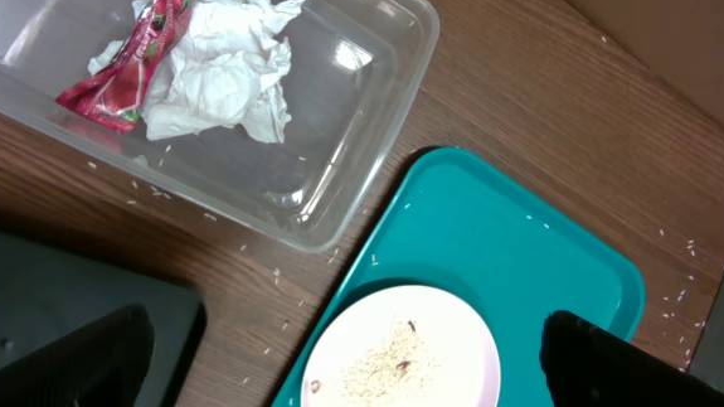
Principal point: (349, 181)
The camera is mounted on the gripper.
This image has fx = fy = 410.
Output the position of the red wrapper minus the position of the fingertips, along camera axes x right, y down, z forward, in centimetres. -17.5, -9.3, 19.7
